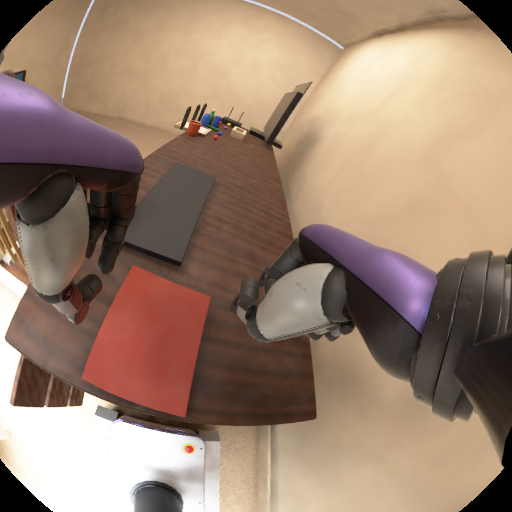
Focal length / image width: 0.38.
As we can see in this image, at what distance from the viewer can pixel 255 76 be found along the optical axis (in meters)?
2.136

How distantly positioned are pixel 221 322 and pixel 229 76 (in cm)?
341.1

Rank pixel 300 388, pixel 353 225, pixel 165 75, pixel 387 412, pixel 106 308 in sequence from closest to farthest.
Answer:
1. pixel 106 308
2. pixel 300 388
3. pixel 387 412
4. pixel 353 225
5. pixel 165 75

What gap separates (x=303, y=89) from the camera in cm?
114.8

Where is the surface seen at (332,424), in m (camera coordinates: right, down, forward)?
(0.295, 0.649, 0.521)

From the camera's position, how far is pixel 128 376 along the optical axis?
19.9 cm

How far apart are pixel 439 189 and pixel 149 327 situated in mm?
906

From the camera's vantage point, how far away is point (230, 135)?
1210 millimetres

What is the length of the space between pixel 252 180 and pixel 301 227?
23.70 inches

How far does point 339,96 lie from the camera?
134.5 cm

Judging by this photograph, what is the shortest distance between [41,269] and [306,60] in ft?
11.874

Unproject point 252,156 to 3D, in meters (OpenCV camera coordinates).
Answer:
(-0.021, -0.606, 1.095)

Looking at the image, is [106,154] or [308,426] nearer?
[106,154]

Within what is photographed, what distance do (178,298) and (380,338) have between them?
1.033ft

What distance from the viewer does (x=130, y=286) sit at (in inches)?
11.26

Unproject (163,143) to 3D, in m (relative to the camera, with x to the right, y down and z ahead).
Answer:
(-1.376, -1.674, 2.376)

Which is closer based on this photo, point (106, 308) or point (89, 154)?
point (89, 154)

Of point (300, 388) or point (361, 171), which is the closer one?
point (300, 388)

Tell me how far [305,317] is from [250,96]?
341.2cm

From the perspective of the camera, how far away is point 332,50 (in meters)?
1.674

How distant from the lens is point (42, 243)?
0.058 metres

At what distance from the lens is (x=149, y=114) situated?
245.9 cm

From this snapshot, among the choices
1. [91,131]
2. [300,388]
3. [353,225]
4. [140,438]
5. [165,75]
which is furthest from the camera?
[165,75]
